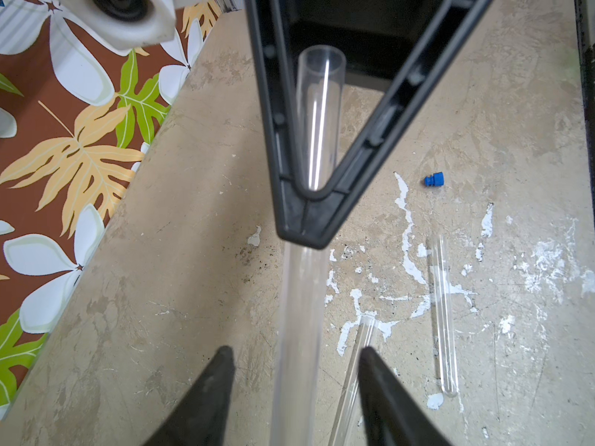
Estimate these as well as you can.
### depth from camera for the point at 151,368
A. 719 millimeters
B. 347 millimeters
B

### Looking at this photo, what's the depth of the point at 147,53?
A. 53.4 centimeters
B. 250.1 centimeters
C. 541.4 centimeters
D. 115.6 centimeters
A

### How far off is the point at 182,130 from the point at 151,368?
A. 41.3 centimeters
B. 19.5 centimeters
A

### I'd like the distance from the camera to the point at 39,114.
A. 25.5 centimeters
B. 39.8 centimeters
B

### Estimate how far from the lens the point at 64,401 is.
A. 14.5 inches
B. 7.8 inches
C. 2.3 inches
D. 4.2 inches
A

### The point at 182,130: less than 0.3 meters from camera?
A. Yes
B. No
B

